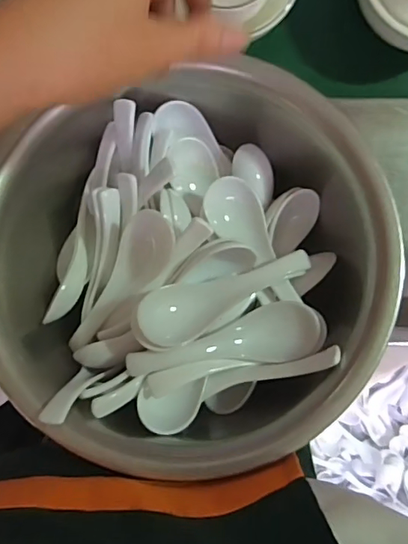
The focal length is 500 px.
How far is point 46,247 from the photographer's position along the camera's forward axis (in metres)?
0.350

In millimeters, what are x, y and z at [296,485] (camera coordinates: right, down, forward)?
(44, 102, 242)

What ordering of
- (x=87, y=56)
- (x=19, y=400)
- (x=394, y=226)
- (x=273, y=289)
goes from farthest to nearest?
(x=273, y=289) → (x=394, y=226) → (x=19, y=400) → (x=87, y=56)

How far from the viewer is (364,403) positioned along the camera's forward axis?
997 millimetres

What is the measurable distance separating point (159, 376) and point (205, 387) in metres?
0.031

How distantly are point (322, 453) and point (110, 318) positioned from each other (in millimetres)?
832

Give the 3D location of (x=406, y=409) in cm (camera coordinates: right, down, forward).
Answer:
(39.1, 26.6, 98.5)

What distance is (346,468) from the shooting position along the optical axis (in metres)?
1.005

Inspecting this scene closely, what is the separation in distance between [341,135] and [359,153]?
0.016 metres

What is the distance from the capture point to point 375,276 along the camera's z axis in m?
0.300

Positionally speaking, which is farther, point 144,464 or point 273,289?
point 273,289

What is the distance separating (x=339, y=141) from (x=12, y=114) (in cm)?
19.9

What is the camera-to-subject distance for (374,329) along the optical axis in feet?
0.949

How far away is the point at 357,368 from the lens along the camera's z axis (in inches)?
11.23

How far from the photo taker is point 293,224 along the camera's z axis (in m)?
0.350

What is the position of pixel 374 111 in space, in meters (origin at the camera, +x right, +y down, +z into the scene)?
(0.138, -0.131, 0.410)

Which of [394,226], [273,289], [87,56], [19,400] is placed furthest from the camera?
[273,289]

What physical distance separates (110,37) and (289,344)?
0.674 feet

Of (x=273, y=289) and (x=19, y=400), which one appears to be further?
(x=273, y=289)

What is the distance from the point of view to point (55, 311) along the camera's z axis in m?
0.320

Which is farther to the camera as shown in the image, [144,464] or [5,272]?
[5,272]

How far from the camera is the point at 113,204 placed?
0.323 metres
